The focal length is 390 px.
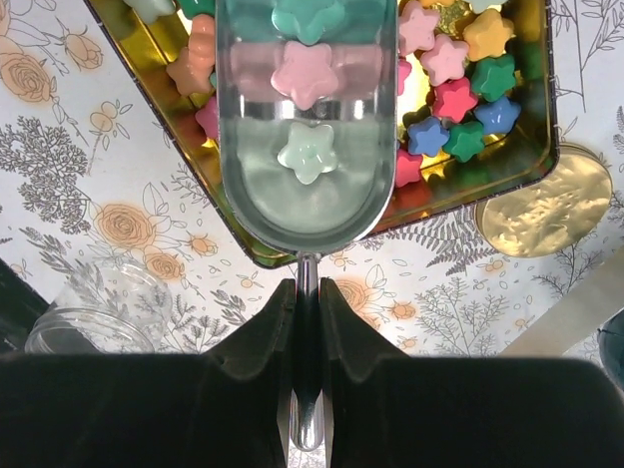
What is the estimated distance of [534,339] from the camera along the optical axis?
0.26 meters

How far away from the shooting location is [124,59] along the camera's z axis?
0.535 ft

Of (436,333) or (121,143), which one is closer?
(121,143)

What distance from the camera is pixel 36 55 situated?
0.21m

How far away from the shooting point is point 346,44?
0.10m

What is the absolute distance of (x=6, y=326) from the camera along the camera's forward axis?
342 mm

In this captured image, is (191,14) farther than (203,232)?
No

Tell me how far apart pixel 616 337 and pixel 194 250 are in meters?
0.28

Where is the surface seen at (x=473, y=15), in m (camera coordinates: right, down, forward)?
(0.078, -0.105, 0.188)

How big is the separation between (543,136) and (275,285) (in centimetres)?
20.8

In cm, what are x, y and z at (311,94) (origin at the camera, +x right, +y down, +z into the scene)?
(0.0, -3.8, 10.6)

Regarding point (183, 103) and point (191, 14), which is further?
point (183, 103)

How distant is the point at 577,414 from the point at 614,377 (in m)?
0.27

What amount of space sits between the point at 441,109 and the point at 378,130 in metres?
0.12

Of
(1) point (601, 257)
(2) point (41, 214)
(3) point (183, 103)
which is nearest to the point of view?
(3) point (183, 103)

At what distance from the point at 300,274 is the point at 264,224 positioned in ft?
0.07

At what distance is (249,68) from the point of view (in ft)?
0.34

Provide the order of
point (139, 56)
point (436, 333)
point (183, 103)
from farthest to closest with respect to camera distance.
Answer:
point (436, 333), point (183, 103), point (139, 56)

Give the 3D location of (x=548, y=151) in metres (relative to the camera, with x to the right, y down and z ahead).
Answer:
(0.118, -0.041, 0.194)

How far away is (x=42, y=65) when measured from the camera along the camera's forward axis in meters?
0.21

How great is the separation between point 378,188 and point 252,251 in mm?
116

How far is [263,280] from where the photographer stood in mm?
310

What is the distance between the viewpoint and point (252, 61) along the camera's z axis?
0.10 meters
